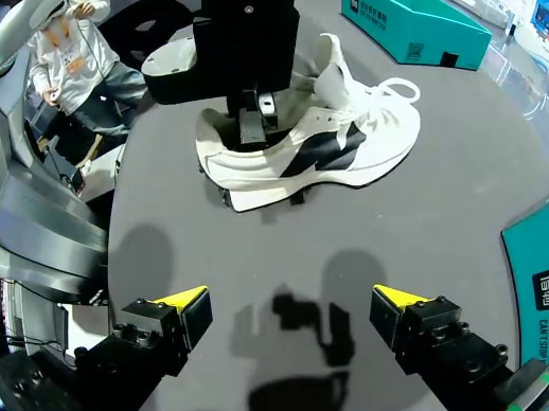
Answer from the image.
Does the spot at [236, 221] appear closer to the camera than the spot at [365, 142] in this picture?
no

The spot at [145, 248] is less than 0.2 m from camera, true?
no

quick check: the spot at [159, 67] or the spot at [357, 283] closer to cam?
the spot at [159, 67]

Distance of the spot at [388, 261] from the lens, in m?
0.230 m

Estimate depth: the spot at [304, 344]. In m, please.
0.210 m

